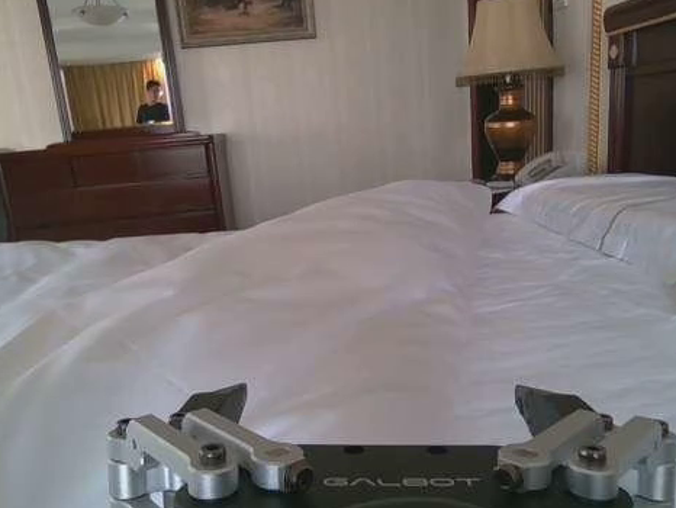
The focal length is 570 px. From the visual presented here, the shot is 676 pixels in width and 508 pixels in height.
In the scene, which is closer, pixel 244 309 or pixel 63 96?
pixel 244 309

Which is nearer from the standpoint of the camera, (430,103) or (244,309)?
(244,309)

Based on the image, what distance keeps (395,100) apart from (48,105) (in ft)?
6.911

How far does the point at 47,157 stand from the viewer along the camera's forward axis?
10.003ft

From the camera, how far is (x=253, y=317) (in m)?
0.515

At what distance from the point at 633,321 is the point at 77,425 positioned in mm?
795

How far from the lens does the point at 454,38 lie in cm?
353.7

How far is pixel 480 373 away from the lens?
0.747 m

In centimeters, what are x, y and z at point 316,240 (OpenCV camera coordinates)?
(-2.4, -1.6, 65.6)

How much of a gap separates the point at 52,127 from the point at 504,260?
314.2cm

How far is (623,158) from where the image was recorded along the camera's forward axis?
1.861 m

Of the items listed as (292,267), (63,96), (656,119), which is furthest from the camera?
(63,96)

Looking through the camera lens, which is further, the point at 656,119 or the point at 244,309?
the point at 656,119

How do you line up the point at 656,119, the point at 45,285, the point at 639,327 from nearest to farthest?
the point at 639,327 → the point at 45,285 → the point at 656,119

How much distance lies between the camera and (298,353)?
478 millimetres

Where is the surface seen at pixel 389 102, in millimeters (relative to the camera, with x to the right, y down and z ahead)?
(328, -958, 3598)

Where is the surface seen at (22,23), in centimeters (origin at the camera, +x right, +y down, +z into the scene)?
(-183.0, -133.7, 334.9)

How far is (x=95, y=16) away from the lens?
3323 mm

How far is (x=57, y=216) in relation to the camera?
3117 mm

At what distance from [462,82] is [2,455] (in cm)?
230.9

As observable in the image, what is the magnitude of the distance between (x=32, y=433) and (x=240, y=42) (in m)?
3.381

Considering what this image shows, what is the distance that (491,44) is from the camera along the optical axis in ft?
7.342

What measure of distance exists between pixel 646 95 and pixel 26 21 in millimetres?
3312
